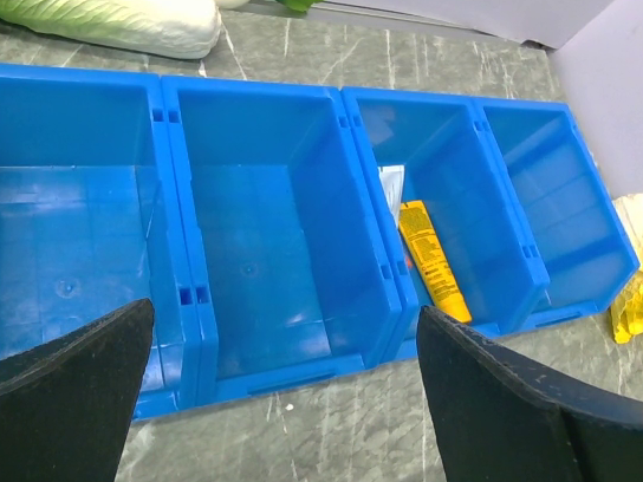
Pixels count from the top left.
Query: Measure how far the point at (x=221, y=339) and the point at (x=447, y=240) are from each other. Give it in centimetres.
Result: 27.1 centimetres
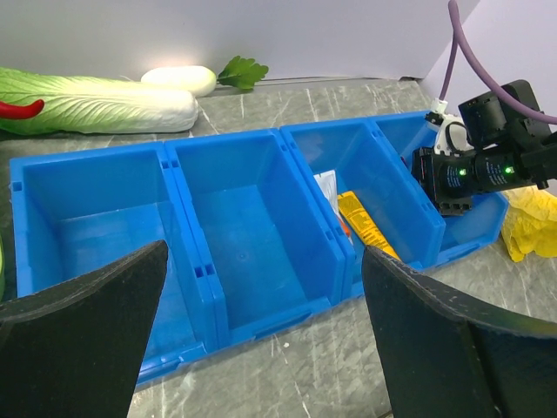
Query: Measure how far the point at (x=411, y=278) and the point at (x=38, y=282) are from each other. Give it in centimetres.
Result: 32.5 centimetres
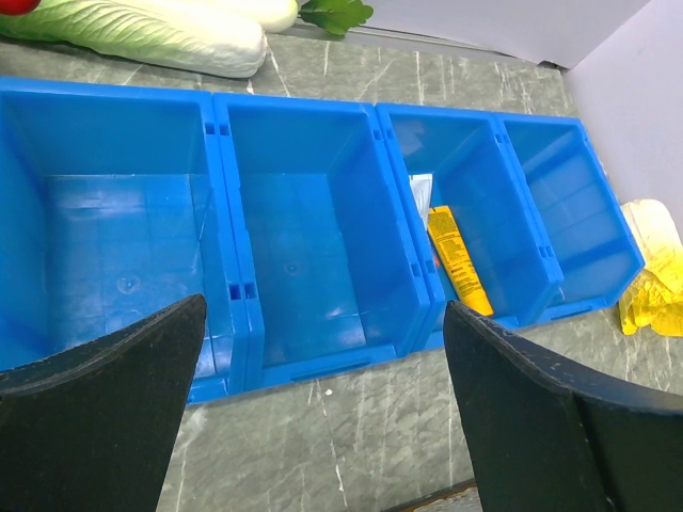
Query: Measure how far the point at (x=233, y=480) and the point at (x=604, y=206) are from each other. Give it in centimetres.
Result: 51.0 centimetres
